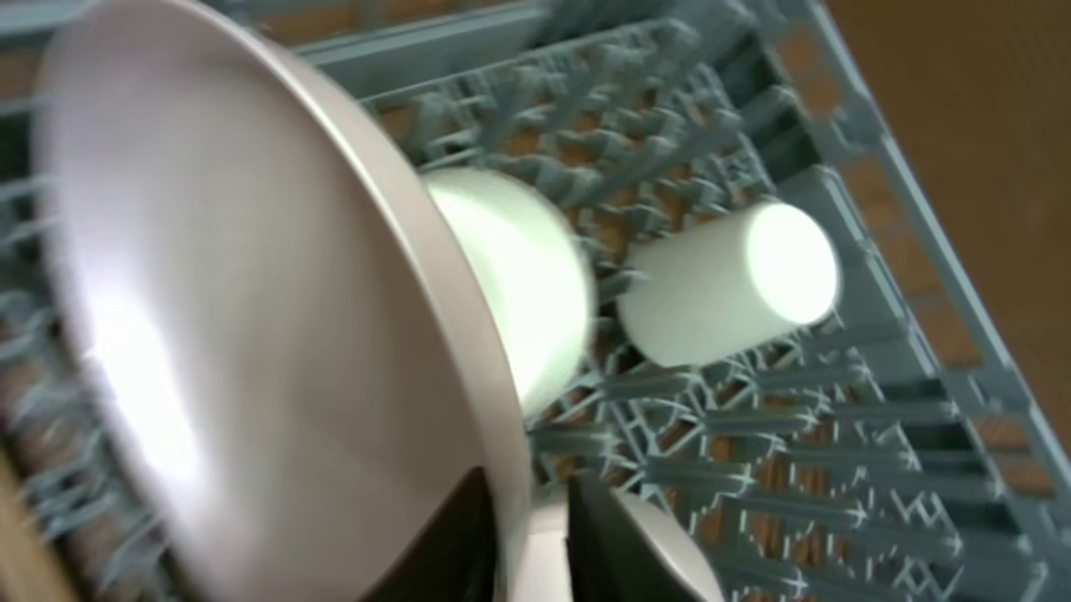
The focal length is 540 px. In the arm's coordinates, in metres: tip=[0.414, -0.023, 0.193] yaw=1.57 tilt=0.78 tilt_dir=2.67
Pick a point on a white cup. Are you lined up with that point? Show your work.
White cup: pixel (738, 283)
Where the gripper would land if lowered straight down: (372, 458)
Offset right in the image ≈ 0.136 m
Offset up in the image ≈ 0.078 m
Image right, in the arm's axes = (cos(yaw), sin(yaw)) = (cos(1.57), sin(1.57)) = (0.001, 1.000)
Image up, in the arm's axes = (-sin(yaw), cos(yaw)) = (-1.000, 0.001)
Move = offset right × image right + offset up × image up = 0.136 × (0.001, 1.000) + 0.078 × (-1.000, 0.001) = (-0.078, 0.136) m
Target = tip + move = (0.414, -0.023) + (-0.078, 0.136) = (0.336, 0.113) m
Distance to move = √((-0.078)² + 0.136²) = 0.157 m
Lined up (within 0.02 m)? 0.157 ≥ 0.02, so no
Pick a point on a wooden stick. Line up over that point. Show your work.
Wooden stick: pixel (27, 559)
Where the gripper would land if lowered straight down: (372, 458)
Offset right in the image ≈ -0.119 m
Offset up in the image ≈ -0.033 m
Image right, in the arm's axes = (cos(yaw), sin(yaw)) = (cos(1.57), sin(1.57)) = (0.001, 1.000)
Image up, in the arm's axes = (-sin(yaw), cos(yaw)) = (-1.000, 0.001)
Move = offset right × image right + offset up × image up = -0.119 × (0.001, 1.000) + (-0.033) × (-1.000, 0.001) = (0.033, -0.119) m
Target = tip + move = (0.414, -0.023) + (0.033, -0.119) = (0.447, -0.142) m
Distance to move = √(0.033² + (-0.119)²) = 0.123 m
Lined up before the move (within 0.02 m)? 0.123 ≥ 0.02, so no
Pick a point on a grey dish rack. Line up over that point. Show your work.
Grey dish rack: pixel (815, 452)
Where the gripper would land if lowered straight down: (372, 458)
Offset right in the image ≈ 0.282 m
Offset up in the image ≈ 0.003 m
Image right, in the arm's axes = (cos(yaw), sin(yaw)) = (cos(1.57), sin(1.57)) = (0.001, 1.000)
Image up, in the arm's axes = (-sin(yaw), cos(yaw)) = (-1.000, 0.001)
Move = offset right × image right + offset up × image up = 0.282 × (0.001, 1.000) + 0.003 × (-1.000, 0.001) = (-0.003, 0.282) m
Target = tip + move = (0.414, -0.023) + (-0.003, 0.282) = (0.411, 0.259) m
Distance to move = √((-0.003)² + 0.282²) = 0.282 m
Lined up before the move (within 0.02 m)? 0.282 ≥ 0.02, so no
